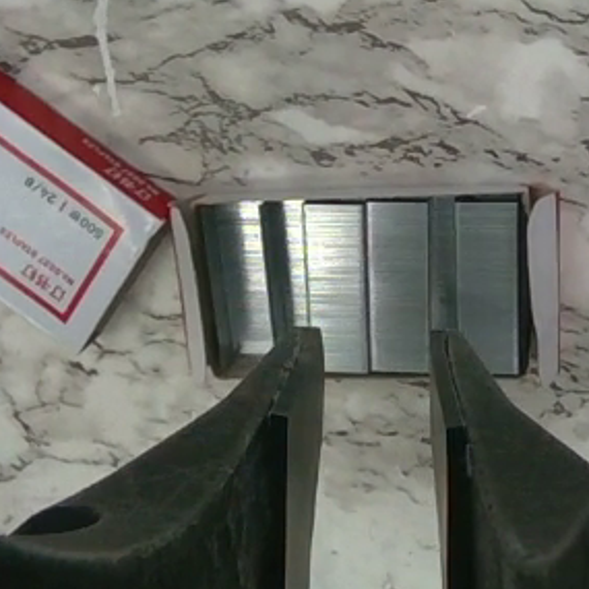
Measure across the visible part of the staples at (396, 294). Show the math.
True size ~ 3.7 cm
Endpoints: (396, 201), (396, 373)
Size in pixels = 373 - 201 = 172 px
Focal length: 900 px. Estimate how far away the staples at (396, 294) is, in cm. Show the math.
Distance from the camera = focal length * true size / size in pixels = 900 * 3.7 / 172 = 19.4 cm
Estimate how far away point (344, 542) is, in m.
0.210
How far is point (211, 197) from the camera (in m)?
0.188
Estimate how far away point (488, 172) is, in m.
0.180
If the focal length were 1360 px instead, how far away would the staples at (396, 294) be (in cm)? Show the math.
Distance from the camera = focal length * true size / size in pixels = 1360 * 3.7 / 172 = 29.3 cm
